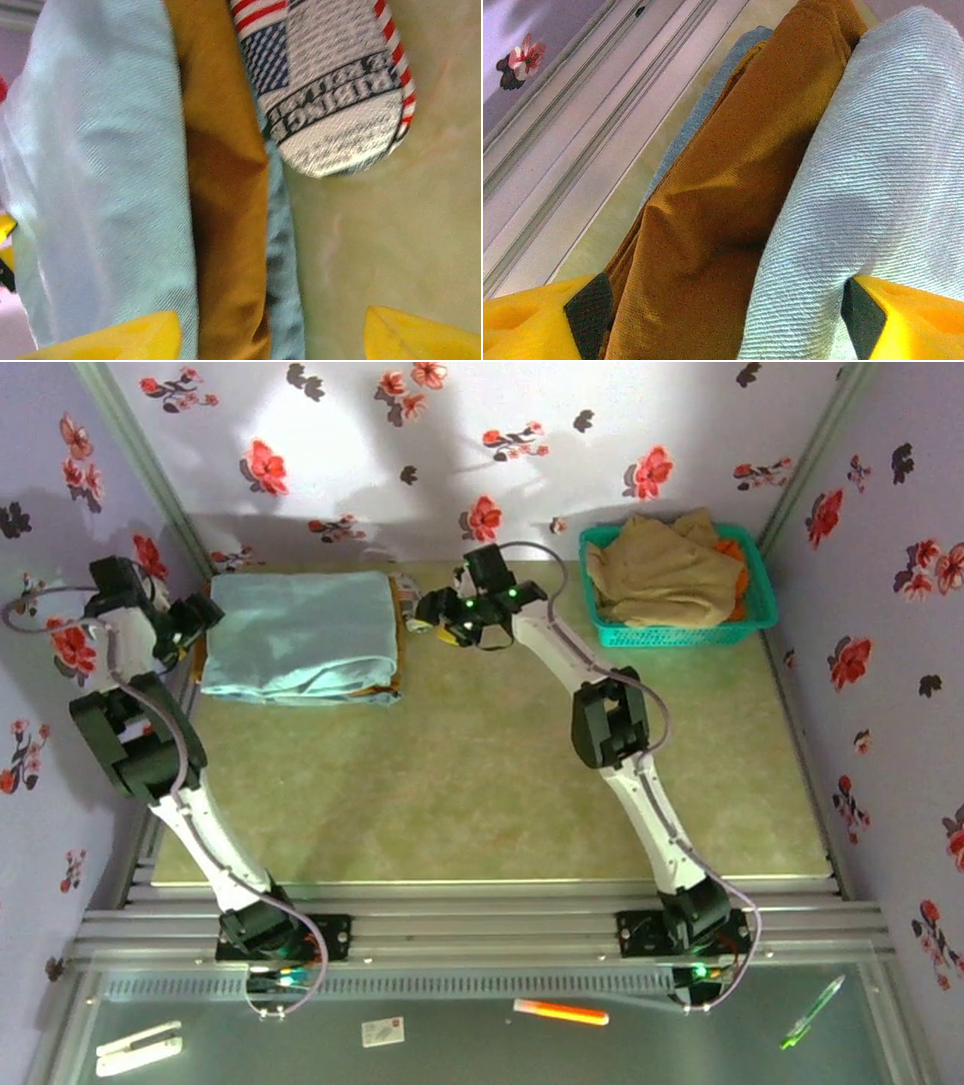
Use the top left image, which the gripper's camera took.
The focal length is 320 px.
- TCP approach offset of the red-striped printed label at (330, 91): 6 centimeters.
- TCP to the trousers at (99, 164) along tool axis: 5 centimeters.
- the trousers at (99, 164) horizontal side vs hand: Left.
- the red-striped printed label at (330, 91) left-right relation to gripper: Right.
